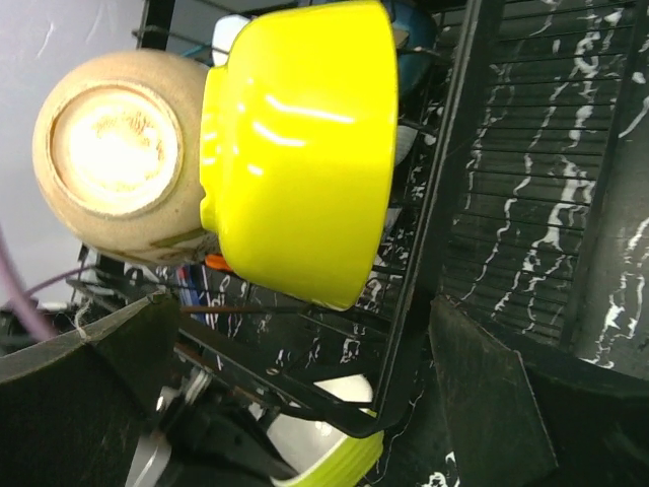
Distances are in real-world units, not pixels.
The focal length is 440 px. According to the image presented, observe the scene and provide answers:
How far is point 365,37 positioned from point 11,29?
743 millimetres

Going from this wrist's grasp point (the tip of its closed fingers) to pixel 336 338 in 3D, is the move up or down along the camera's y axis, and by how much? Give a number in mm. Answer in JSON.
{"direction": "down", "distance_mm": 78}

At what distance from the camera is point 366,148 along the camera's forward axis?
4.42 inches

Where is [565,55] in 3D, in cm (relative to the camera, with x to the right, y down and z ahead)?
(18.8, -14.7, 34.3)

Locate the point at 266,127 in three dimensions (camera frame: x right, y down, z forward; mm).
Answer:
(-15, -30, 114)

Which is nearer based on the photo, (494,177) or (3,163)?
(494,177)

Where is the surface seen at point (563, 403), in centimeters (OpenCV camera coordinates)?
(3.6, 2.4, 6.6)

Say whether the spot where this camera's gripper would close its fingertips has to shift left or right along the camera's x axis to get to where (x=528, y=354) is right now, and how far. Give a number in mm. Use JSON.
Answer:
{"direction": "right", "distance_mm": 50}

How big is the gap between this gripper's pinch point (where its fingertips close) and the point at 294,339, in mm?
350

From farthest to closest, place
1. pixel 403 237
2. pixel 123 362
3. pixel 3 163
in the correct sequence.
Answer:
pixel 3 163, pixel 403 237, pixel 123 362

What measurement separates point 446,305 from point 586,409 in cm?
6.8

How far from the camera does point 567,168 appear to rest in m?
0.334

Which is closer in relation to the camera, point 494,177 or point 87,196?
point 87,196

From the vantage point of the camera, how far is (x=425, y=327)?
0.146m

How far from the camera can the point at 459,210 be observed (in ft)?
1.257

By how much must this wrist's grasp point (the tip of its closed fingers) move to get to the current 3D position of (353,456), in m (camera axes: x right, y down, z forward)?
(0.029, 0.134, 0.165)

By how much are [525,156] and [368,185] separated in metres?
0.287

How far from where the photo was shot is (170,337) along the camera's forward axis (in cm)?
14.0

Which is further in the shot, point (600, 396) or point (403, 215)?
point (403, 215)

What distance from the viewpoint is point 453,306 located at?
0.404 feet

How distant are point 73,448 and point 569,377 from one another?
9.3 centimetres

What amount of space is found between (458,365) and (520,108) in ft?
1.022

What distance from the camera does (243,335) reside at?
54.0 centimetres

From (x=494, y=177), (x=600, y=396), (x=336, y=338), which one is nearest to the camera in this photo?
(x=600, y=396)

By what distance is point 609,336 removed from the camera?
0.305m

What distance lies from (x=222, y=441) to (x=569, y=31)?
0.397 meters

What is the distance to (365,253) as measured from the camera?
0.124 meters
